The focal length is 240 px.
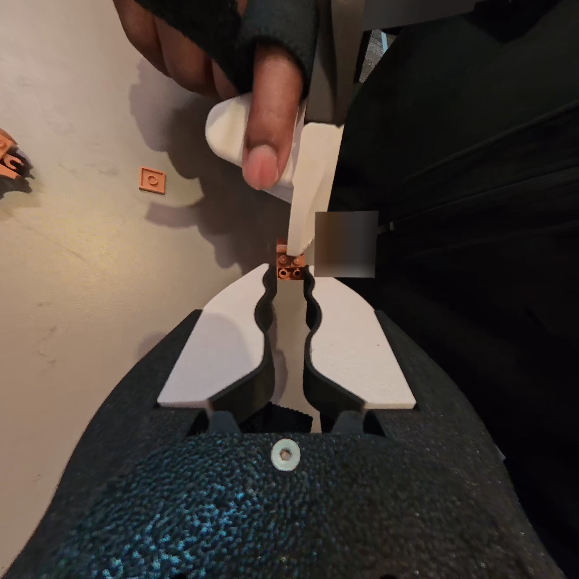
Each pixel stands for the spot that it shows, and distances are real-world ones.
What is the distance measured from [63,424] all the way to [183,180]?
0.179m

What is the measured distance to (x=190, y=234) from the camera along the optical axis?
0.189m

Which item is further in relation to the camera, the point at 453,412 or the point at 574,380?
the point at 574,380

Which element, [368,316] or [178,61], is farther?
[178,61]

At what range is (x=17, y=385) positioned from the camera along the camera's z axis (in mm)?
137

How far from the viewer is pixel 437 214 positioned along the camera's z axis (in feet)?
0.668

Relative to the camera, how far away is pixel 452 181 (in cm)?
19.5

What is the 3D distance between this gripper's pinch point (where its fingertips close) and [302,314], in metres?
0.106

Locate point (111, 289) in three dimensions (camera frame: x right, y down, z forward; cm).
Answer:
(-11.8, 0.0, 16.2)

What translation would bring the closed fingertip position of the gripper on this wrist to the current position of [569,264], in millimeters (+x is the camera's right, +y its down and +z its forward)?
(181, -5, 14)

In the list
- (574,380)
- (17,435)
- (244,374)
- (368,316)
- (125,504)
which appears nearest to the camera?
(125,504)

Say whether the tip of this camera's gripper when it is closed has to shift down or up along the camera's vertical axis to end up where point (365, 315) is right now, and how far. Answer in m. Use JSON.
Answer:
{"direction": "down", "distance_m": 0.021}

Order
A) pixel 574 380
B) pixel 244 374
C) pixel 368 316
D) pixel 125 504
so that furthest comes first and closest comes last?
pixel 574 380, pixel 368 316, pixel 244 374, pixel 125 504

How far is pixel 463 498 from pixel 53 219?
0.716 ft

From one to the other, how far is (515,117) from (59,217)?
301 millimetres

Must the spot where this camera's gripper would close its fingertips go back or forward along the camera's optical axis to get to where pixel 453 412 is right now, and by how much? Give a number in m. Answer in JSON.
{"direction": "back", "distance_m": 0.082}

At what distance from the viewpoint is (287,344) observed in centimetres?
23.1

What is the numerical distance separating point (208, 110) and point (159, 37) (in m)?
0.094

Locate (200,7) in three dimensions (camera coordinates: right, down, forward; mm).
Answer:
(-27, -87, 75)

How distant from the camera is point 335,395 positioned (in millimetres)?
66

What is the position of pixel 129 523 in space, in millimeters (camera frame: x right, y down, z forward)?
(-26, 39, 40)

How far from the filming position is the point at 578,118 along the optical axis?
144 millimetres

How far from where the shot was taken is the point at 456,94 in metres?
0.187

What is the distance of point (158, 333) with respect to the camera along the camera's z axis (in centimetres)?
17.5

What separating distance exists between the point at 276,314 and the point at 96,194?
0.518 ft

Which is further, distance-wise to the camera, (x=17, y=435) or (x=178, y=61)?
(x=17, y=435)

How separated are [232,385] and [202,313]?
36 mm
